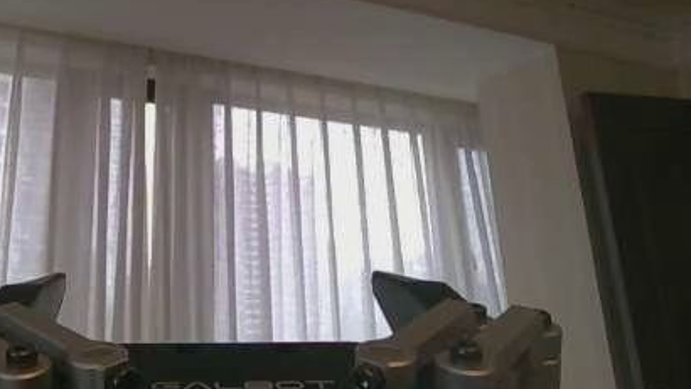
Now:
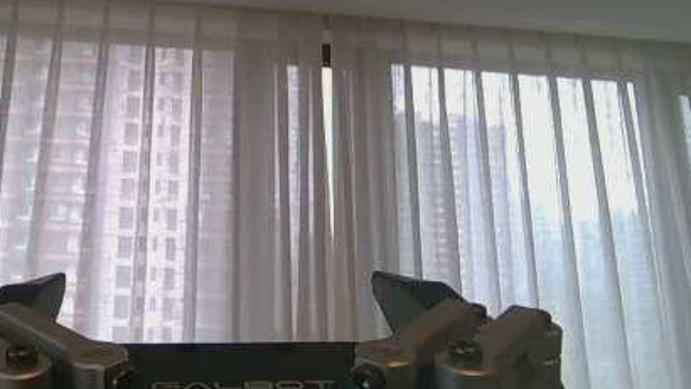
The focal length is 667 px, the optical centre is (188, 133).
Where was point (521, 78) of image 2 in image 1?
[330, 124]
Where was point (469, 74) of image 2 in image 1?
[284, 118]
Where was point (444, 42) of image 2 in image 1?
[262, 86]
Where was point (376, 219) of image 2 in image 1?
[193, 257]
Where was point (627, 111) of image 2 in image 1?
[417, 160]
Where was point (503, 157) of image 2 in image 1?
[312, 198]
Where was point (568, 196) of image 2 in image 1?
[368, 236]
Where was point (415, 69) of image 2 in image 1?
[235, 110]
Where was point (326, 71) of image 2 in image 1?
[149, 107]
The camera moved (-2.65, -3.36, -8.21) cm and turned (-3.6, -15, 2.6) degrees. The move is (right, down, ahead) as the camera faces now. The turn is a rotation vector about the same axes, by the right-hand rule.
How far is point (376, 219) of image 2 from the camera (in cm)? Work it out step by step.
In image 1: (193, 257)
Lens distortion: small
With the camera's turn undone = (193, 257) rotated by (3.6, 15, -2.6) degrees = (376, 213)
Shift in y = 213 - 219 = -6 px, too small to triangulate
Depth: about 277.0 cm
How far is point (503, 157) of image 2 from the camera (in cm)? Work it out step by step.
In image 1: (312, 198)
Lens distortion: small
With the camera's turn undone = (312, 198) rotated by (3.6, 15, -2.6) degrees = (508, 149)
Shift in y = 149 - 157 = -8 px, too small to triangulate
Depth: about 290.5 cm
